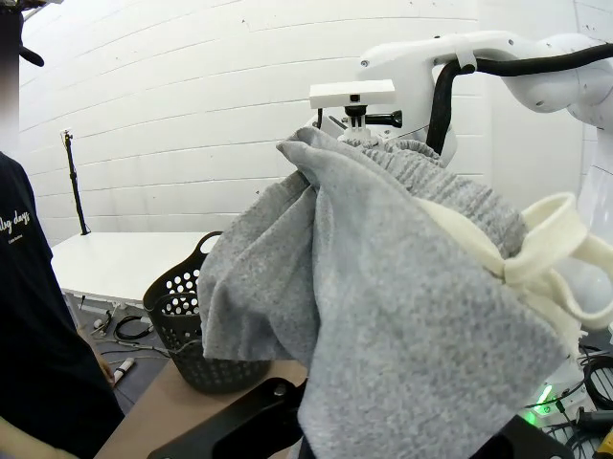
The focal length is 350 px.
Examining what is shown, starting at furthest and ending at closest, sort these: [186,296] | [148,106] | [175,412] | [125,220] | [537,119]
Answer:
[125,220]
[148,106]
[537,119]
[186,296]
[175,412]

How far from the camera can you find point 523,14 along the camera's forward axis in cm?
118.9

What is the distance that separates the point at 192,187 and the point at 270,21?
948 millimetres

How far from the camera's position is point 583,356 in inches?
26.67

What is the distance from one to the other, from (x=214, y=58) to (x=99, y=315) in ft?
7.12

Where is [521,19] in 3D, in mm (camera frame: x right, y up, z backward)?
(1047, 1033, -1202)

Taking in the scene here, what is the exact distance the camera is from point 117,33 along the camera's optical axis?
5.073 feet

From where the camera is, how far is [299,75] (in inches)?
58.79

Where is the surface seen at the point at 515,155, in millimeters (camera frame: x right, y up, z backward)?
(987, 365, -1383)

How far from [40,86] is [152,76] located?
1.03 metres

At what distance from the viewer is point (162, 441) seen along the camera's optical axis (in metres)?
0.48

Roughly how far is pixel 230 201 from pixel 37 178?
165.8cm

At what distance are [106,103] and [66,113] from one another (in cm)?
39.0

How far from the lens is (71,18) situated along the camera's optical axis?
1.52 m

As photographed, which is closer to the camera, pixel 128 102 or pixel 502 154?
pixel 502 154

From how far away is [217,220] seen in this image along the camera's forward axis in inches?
71.34

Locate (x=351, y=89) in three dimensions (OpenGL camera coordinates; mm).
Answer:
(43, 132, -297)

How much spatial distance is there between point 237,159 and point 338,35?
30.58 inches

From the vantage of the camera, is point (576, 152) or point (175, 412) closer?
point (175, 412)

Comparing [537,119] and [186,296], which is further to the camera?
[537,119]

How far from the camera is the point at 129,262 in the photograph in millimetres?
1240

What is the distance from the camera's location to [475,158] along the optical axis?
1.44 metres

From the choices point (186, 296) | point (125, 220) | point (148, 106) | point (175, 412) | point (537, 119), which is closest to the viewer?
point (175, 412)
